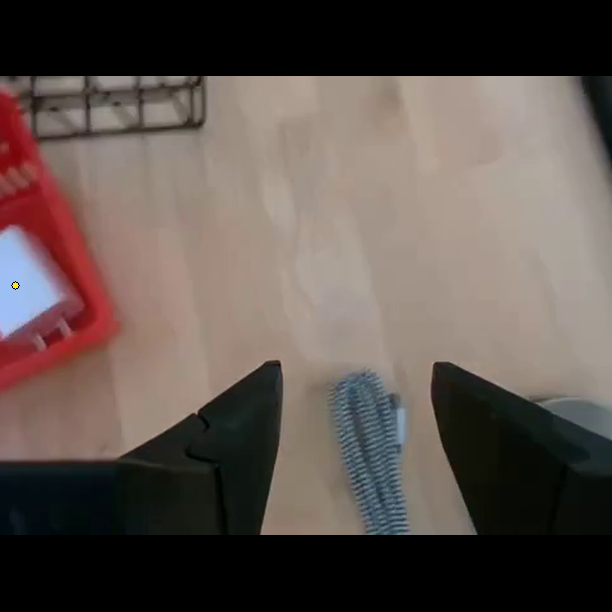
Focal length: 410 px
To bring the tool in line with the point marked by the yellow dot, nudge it left.
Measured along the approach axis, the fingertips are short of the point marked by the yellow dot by 0.080 meters.
